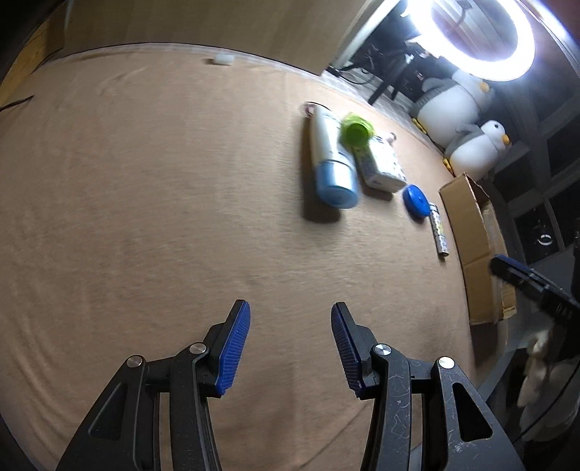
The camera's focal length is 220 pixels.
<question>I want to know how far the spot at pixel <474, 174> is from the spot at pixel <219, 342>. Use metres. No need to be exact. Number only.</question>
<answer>0.60</answer>
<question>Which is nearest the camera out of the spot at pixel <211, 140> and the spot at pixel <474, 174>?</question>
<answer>spot at pixel <211, 140></answer>
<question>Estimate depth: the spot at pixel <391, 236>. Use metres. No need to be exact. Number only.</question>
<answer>0.24</answer>
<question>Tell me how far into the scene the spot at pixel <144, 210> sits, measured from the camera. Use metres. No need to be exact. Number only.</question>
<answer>0.14</answer>
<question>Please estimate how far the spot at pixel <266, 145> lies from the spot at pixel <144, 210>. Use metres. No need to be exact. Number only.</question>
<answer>0.13</answer>
